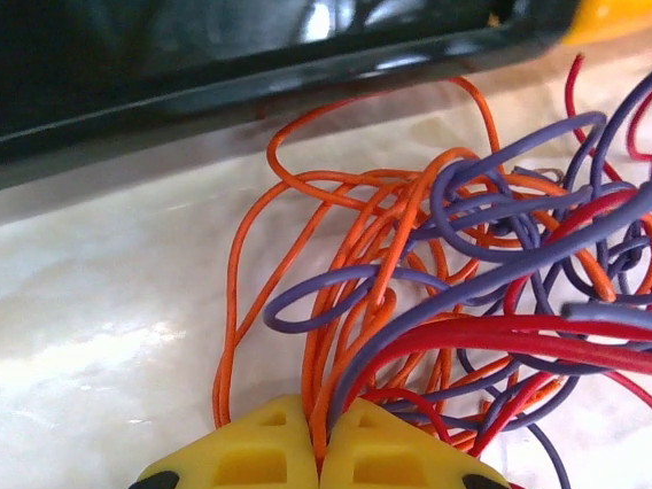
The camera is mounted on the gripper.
Give me the range from the camera to the point at x=431, y=266. In mm, please. Format: JSON
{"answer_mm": 103}
Can you tell how far the point at x=263, y=387 is from the camera, in mm? Format: JSON
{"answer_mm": 96}
Please report the distance between the lens and the point at x=108, y=248. In mm, please. Format: JSON
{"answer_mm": 93}
Judge whether the point at x=211, y=83 lies more than 28 mm away from the camera. Format: JSON
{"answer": true}
How far does the point at x=342, y=43 lie from the point of view of this shot, in mm? Format: JSON
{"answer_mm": 73}
